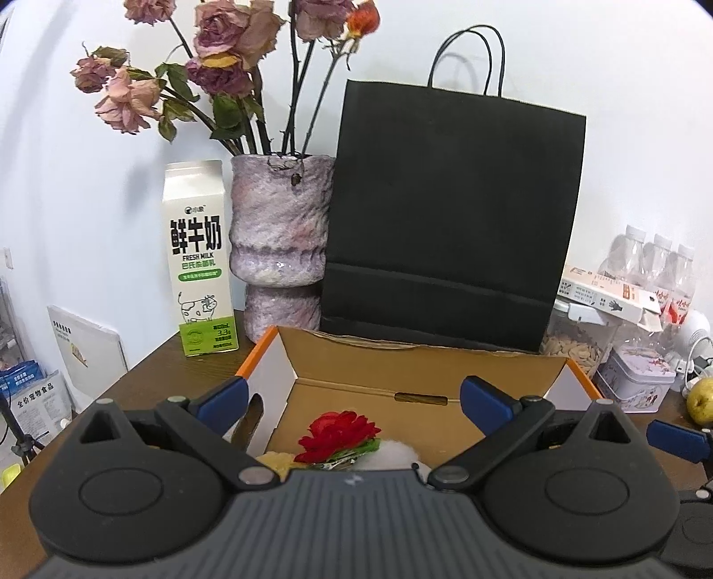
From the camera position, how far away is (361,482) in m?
0.058

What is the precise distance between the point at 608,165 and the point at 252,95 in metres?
0.447

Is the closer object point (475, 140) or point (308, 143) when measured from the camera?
point (475, 140)

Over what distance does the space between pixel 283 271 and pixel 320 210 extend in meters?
0.077

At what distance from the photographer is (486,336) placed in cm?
33.9

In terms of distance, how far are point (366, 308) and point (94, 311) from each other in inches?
29.03

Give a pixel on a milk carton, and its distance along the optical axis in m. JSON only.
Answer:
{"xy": [198, 258], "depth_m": 0.338}

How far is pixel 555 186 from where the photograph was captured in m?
0.263

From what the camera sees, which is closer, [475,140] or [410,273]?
[475,140]

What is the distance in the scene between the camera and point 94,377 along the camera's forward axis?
0.748 m

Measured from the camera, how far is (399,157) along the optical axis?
302 millimetres

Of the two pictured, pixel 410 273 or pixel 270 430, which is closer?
pixel 270 430

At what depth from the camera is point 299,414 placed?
0.309m

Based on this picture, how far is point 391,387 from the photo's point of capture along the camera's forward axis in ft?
1.123

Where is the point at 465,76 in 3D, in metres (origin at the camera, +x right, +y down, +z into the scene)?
(0.141, -0.281, 0.338)

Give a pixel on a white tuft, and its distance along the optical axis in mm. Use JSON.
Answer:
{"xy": [392, 454], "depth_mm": 216}

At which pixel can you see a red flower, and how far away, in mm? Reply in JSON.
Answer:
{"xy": [339, 434], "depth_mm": 193}

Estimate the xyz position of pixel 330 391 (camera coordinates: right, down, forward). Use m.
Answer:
(-0.026, 0.101, 0.344)

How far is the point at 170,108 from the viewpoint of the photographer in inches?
10.61

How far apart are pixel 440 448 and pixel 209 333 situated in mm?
290

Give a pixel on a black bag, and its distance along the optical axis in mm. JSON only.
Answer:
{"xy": [450, 214], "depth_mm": 308}

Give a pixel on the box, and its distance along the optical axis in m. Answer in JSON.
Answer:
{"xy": [401, 356], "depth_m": 0.325}
